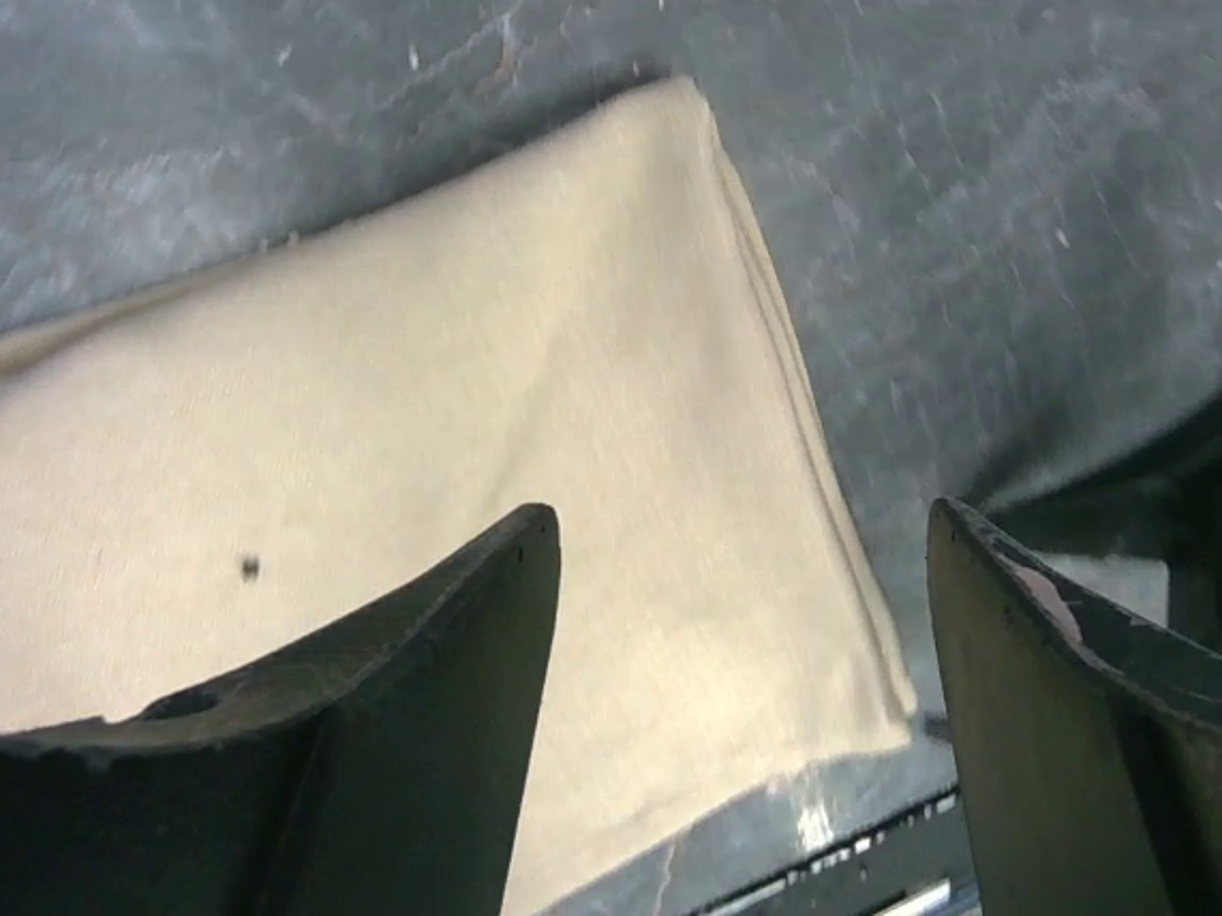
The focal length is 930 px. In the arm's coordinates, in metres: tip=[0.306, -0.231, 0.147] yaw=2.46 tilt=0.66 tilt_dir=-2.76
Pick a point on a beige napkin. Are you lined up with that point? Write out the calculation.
Beige napkin: at (512, 347)
Where the gripper would land if lowered vertically: (576, 334)
Offset right in the picture ≈ -0.019 m
Offset up in the picture ≈ -0.002 m
Picture right, in the arm's axes = (cos(yaw), sin(yaw)) = (cos(2.46), sin(2.46)) = (-0.777, 0.630)
Picture up, in the arm's axes = (-sin(yaw), cos(yaw)) = (-0.630, -0.777)
Move = offset right × picture right + offset up × picture up = -0.019 × (-0.777, 0.630) + (-0.002) × (-0.630, -0.777) = (0.016, -0.010) m
Target = tip + move = (0.306, -0.231) + (0.016, -0.010) = (0.322, -0.241) m
Distance to move = √(0.016² + (-0.010)²) = 0.019 m
Lined up (within 0.02 m)? 0.019 < 0.02, so yes
